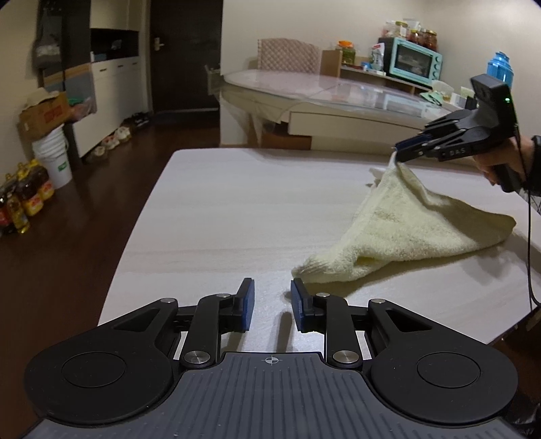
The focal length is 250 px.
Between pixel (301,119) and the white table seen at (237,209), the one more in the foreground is the white table seen at (237,209).
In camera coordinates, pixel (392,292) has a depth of 188 millimeters.
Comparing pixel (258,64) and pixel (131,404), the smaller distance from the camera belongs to pixel (131,404).
